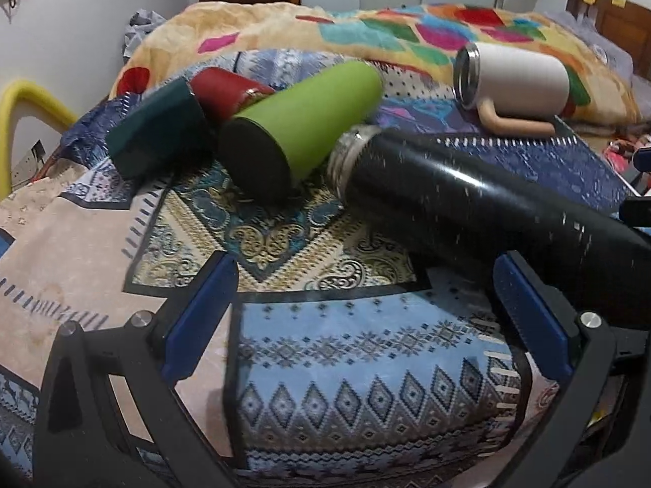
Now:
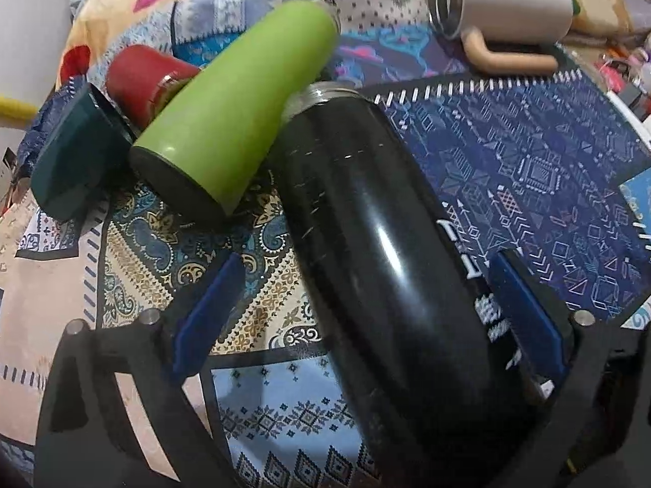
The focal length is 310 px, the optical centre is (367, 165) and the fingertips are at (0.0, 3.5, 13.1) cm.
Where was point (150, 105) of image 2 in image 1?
[237, 105]
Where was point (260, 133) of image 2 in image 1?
[324, 142]
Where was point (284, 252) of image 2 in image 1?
[328, 226]
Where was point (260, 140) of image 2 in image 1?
[323, 147]
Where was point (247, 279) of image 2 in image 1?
[293, 240]
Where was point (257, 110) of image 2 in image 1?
[325, 126]
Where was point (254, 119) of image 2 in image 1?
[322, 129]
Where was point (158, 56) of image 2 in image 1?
[239, 77]
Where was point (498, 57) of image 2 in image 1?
[505, 121]
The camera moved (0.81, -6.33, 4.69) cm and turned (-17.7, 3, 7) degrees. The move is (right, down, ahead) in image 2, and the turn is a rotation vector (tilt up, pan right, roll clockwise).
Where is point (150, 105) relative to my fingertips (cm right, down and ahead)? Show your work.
Match in image 1: (237, 105)
Lens distortion: too large to triangulate
Depth ≈ 15.2 cm
Right of the camera ≈ -13.2 cm
Down from the camera ≈ -3.6 cm
Offset = (right, down, depth) - fingertips = (-13.2, -3.6, 15.2) - (0.0, 3.5, 13.1) = (-13.2, -7.1, 2.1) cm
Between the fingers? no
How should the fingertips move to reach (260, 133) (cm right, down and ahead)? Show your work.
Match in image 1: (324, 142)
Lens distortion: small
Corrected for the turn = (324, 142) rotated by (17.7, -3, -7) degrees = (295, 47)
Shift in y = 47 - 133 = -86 px
Pixels from centre = 47 - 165 = -118 px
Depth = (focal length × move down - pixels from centre × move ahead) / shift = (310 × (-6.33) - (-118) × 4.69) / (-86) = (-1962.3 - (-553.42)) / (-86) = -1408.88 / (-86) = 16.4 cm
Right of the camera ≈ -5.9 cm
Down from the camera ≈ -1.8 cm
Offset = (right, down, depth) - fingertips = (-5.9, -1.8, 16.4) - (0.0, 3.5, 13.1) = (-5.9, -5.3, 3.3) cm
Between the fingers? no
